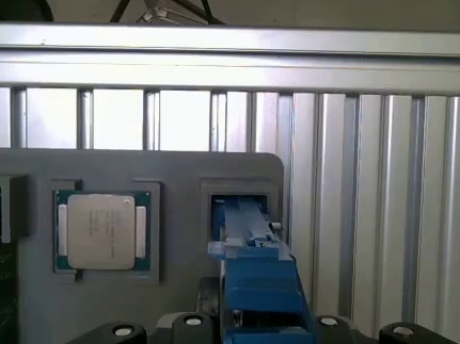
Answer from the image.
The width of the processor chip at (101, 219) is 38 millimetres.
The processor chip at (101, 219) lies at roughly 233 millimetres from the camera.
